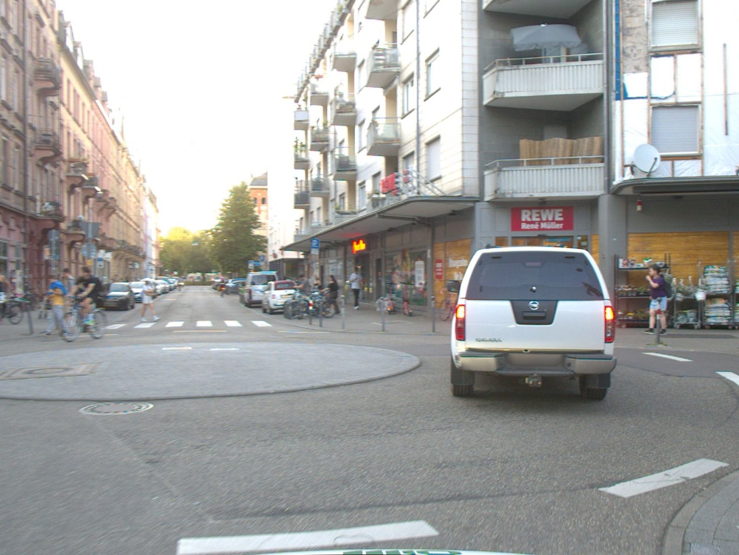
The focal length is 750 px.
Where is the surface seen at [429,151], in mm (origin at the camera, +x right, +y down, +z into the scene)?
(2092, -4209, 26022)

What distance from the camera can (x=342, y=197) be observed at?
4159cm

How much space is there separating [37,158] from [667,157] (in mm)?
30966

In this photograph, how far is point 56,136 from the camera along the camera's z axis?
1551 inches

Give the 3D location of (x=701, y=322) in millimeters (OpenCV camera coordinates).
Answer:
(8647, 1115, 19475)

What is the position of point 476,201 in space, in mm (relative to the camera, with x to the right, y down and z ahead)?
(3236, -2174, 22471)

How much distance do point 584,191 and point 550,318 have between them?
13982mm

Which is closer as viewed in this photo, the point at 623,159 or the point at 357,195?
the point at 623,159

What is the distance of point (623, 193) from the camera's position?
20.6 meters

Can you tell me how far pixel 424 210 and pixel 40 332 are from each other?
40.7ft

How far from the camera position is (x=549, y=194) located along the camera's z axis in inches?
837

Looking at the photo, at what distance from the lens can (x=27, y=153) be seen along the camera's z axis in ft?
119

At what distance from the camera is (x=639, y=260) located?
20585mm

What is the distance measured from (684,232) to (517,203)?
466cm

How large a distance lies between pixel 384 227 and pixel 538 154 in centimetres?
1203

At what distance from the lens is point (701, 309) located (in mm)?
20030

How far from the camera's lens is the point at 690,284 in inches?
778

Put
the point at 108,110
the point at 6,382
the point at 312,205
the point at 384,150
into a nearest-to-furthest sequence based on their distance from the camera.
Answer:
the point at 6,382 → the point at 384,150 → the point at 312,205 → the point at 108,110

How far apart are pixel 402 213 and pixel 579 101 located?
708 centimetres

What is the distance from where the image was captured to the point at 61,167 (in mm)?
45831

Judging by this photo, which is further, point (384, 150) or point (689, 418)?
point (384, 150)

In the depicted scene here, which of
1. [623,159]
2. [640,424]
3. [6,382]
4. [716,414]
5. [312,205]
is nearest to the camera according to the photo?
[640,424]

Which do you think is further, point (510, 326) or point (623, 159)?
point (623, 159)
